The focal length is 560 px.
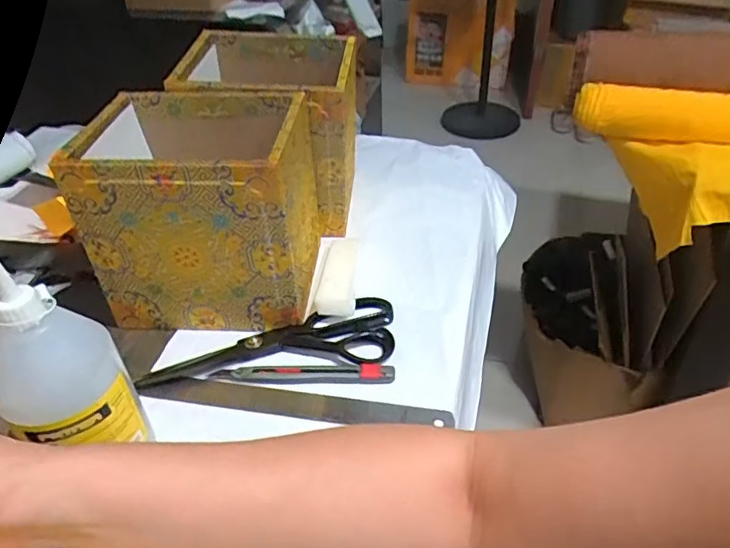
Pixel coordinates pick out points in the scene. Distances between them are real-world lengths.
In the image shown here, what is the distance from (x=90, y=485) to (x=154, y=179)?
25.4 cm

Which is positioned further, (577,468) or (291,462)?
(291,462)

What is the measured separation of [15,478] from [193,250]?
0.263 meters

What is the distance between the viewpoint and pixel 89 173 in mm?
445

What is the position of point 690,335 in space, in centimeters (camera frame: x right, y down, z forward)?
(58.5, 11.1, 101.5)

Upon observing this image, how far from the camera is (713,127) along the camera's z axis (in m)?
0.758

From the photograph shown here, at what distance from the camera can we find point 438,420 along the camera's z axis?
1.520ft

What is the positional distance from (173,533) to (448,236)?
1.491 feet

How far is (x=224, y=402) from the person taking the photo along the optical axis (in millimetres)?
484

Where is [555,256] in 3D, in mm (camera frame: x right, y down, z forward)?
(433, -39, 1284)

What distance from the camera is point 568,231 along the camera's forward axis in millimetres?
2243

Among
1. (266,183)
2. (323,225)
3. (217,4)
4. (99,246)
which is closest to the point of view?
(266,183)

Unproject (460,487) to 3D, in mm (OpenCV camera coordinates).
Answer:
(52, 118, 310)

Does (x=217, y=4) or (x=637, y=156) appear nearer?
(x=637, y=156)

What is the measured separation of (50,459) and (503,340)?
130.2cm

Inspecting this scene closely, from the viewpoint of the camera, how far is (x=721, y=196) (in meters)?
0.713

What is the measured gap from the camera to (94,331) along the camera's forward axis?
1.248 feet

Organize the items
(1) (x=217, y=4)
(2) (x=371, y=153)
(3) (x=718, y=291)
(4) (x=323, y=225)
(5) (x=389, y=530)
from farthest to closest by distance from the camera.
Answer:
1. (1) (x=217, y=4)
2. (3) (x=718, y=291)
3. (2) (x=371, y=153)
4. (4) (x=323, y=225)
5. (5) (x=389, y=530)

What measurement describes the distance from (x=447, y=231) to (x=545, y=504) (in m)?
0.419

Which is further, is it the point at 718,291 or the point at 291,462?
the point at 718,291

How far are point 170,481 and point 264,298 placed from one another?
0.830 feet

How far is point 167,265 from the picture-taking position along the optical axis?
19.76 inches

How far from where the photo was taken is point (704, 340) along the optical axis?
3.407 ft
